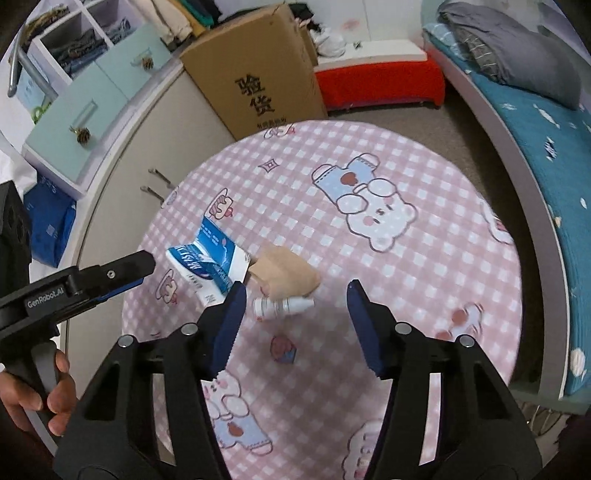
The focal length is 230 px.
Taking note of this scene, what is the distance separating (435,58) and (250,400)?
169.3cm

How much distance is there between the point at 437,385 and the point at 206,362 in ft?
0.67

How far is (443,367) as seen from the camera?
0.06 meters

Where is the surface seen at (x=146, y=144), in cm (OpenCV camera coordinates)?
(-48.8, -27.0, 58.3)

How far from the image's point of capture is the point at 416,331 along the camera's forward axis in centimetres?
7.4

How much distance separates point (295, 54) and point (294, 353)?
35.90 inches

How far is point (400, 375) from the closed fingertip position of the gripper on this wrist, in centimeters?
8.2

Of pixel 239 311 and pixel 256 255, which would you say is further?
pixel 256 255

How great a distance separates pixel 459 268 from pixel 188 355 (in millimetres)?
230

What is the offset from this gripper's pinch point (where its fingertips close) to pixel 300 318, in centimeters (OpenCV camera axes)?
(0.2, 5.4, 8.5)

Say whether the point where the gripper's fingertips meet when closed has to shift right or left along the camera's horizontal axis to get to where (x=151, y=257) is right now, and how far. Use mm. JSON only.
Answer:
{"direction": "left", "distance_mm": 107}

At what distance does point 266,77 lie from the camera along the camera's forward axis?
0.77 meters

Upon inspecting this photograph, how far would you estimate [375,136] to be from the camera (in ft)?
0.92

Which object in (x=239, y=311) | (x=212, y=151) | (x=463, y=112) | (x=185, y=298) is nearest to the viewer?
(x=239, y=311)

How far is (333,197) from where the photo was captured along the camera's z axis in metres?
0.26

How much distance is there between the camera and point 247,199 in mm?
303

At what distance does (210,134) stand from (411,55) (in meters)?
1.16

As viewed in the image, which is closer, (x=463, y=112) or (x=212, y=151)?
(x=212, y=151)

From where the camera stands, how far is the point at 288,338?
209 millimetres

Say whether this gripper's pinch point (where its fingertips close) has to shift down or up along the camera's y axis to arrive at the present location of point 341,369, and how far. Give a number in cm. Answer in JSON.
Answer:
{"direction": "down", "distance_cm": 9.5}

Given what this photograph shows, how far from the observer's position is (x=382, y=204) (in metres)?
0.24

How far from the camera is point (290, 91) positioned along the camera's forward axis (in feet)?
2.76

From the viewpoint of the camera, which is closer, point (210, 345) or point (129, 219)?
point (210, 345)

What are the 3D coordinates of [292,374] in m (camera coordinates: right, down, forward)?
(-0.005, 0.144, 0.190)

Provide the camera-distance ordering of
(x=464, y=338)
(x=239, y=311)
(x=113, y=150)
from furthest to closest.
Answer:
(x=113, y=150)
(x=239, y=311)
(x=464, y=338)

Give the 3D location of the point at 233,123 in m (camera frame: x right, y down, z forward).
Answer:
(-0.311, -0.506, 0.993)

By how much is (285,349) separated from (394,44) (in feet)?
5.21
